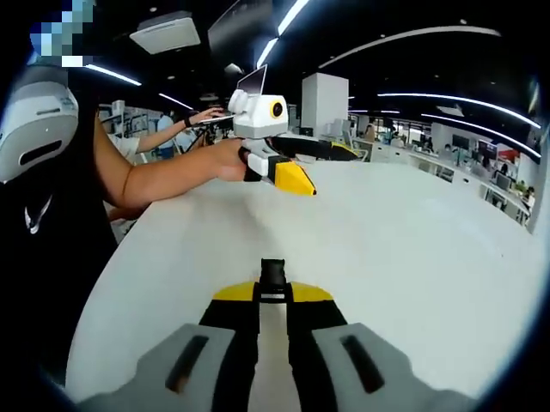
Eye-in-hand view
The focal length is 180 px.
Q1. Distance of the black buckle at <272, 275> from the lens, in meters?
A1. It's 0.134 m away.

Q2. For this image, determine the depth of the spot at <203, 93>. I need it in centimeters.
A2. The depth is 531.5 cm.

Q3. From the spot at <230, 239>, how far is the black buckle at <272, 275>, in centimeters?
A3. Roughly 11.5 cm in a straight line.

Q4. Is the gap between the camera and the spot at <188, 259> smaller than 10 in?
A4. yes

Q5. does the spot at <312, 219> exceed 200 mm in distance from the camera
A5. yes

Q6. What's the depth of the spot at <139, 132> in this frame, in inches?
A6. Estimated at 172.9 in.

